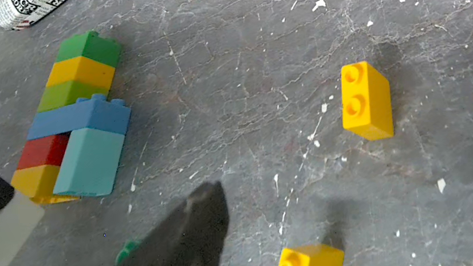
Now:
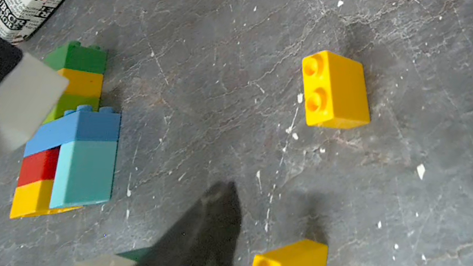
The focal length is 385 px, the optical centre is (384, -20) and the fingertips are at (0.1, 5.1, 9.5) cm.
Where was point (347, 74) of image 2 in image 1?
[380, 86]
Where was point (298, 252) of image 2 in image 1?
[320, 252]
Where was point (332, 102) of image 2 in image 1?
[369, 109]
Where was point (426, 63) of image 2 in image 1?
[450, 86]
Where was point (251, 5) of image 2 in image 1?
[279, 16]
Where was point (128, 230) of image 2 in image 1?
[129, 225]
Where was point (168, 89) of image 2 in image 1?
[186, 88]
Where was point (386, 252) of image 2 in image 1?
[403, 260]
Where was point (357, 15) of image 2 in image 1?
[385, 35]
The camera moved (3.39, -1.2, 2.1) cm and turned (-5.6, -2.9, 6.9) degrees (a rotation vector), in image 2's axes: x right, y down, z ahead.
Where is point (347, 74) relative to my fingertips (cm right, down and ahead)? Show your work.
Same point in image 1: (380, 86)
Lens distortion: small
Without the rotation = (380, 86) rotated by (5.6, 2.9, -6.9) degrees = (410, 45)
Shift in x = 410 - 347 = 63 px
Pixels from centre = 410 - 384 = 26 px
Depth = (focal length * move right - pixels from centre * move ahead) / shift = (385 * 3.39 - 26 * 2.1) / 63 = (1305.15 - 54.6) / 63 = 1250.55 / 63 = 19.8 cm
Right of the camera: about -1.9 cm
Down from the camera: about 4.5 cm
From the fingertips = (right, down, depth) - fingertips = (-1.9, 4.5, 19.8) - (0.1, 5.1, 9.5) = (-2.0, -0.6, 10.3) cm
Between the fingers? no
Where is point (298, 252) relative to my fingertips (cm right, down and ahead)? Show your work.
Same point in image 1: (320, 252)
Lens distortion: small
Without the rotation = (320, 252) rotated by (5.6, 2.9, -6.9) degrees = (372, 202)
Shift in x = 372 - 298 = 74 px
Pixels from centre = 372 - 384 = -12 px
Depth = (focal length * move right - pixels from centre * move ahead) / shift = (385 * 3.39 - (-12) * 2.1) / 74 = (1305.15 - (-25.2)) / 74 = 1330.35 / 74 = 18.0 cm
Right of the camera: about -4.0 cm
Down from the camera: about 11.8 cm
From the fingertips = (right, down, depth) - fingertips = (-4.0, 11.8, 18.0) - (0.1, 5.1, 9.5) = (-4.1, 6.7, 8.5) cm
Between the fingers? no
